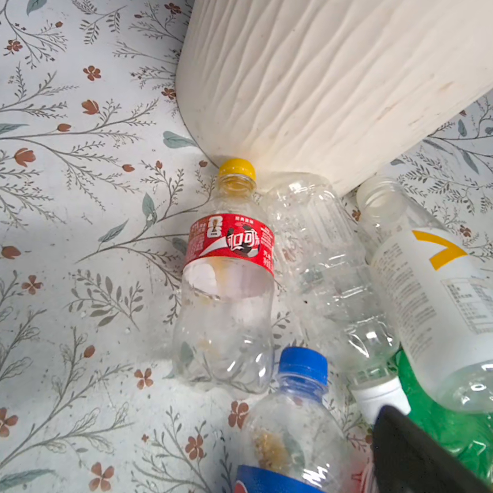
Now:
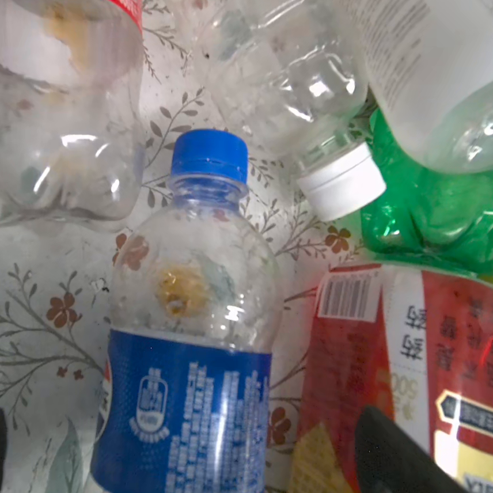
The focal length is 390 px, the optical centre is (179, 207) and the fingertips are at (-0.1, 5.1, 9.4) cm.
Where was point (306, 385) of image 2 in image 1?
out of view
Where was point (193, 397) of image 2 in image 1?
out of view
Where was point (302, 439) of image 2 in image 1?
out of view
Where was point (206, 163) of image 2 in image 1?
[303, 369]
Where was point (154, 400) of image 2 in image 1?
out of view
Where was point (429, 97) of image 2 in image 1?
[438, 362]
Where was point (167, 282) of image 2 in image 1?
[262, 442]
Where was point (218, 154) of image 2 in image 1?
[311, 365]
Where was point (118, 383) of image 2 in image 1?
out of view
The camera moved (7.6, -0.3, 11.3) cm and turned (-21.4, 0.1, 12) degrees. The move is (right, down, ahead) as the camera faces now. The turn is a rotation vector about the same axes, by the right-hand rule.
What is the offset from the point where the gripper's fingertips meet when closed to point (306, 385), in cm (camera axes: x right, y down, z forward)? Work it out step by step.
Match in image 1: out of view, so can't triangulate
Depth by eye ~ 15.8 cm
Right of the camera ~ 5.2 cm
Down from the camera ~ 6.7 cm
From the fingertips = (right, down, depth) - fingertips = (5.2, 6.7, 15.8) - (-0.1, 5.1, 9.4) = (5.3, 1.6, 6.4) cm
Would the fingertips close on that exact spot? no
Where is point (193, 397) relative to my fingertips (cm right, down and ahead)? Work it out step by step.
Match in image 1: out of view, so can't triangulate
Depth by eye ~ 11.0 cm
Right of the camera ~ 0.4 cm
Down from the camera ~ 5.0 cm
From the fingertips = (right, down, depth) - fingertips = (0.4, 5.0, 11.0) - (-0.1, 5.1, 9.4) = (0.5, -0.1, 1.6) cm
Would the fingertips close on that exact spot? maybe
